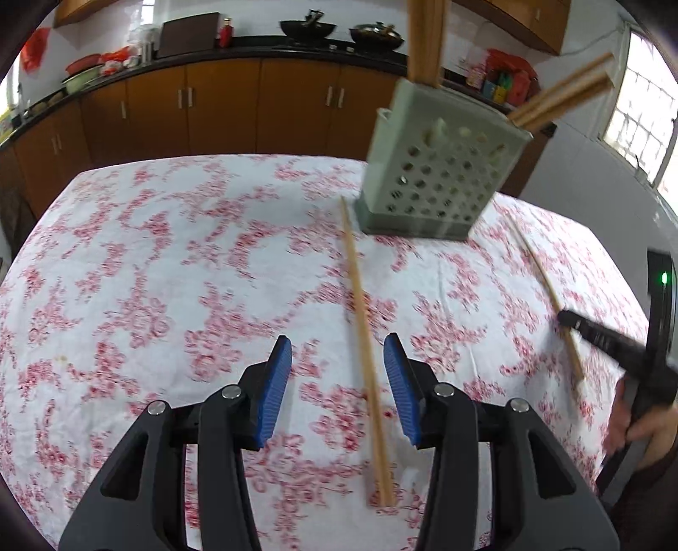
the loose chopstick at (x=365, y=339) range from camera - 16.6 centimeters
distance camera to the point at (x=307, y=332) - 16.3 centimeters
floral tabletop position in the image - (x=170, y=263)
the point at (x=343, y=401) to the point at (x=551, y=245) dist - 42.0 centimeters
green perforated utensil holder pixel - (x=437, y=178)
